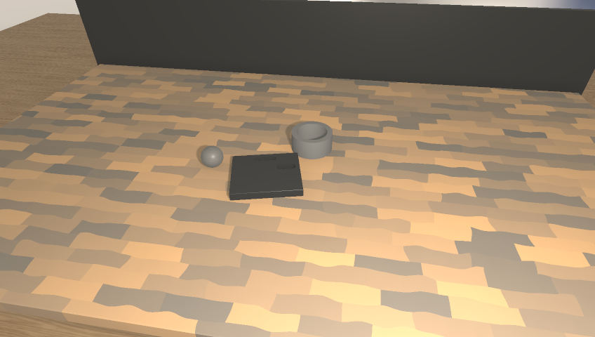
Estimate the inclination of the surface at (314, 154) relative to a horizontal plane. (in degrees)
90 degrees
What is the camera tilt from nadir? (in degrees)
53 degrees
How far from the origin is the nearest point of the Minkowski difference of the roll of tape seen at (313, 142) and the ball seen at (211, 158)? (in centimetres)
17.1 centimeters
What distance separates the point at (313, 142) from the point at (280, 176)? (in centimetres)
12.3 centimeters
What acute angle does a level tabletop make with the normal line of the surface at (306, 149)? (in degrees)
0 degrees
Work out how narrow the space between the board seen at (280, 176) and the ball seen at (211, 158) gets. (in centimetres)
2.1 centimeters
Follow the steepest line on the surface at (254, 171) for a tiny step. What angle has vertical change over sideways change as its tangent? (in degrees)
0 degrees
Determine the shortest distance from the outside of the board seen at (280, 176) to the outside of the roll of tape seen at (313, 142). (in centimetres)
0.8 centimeters
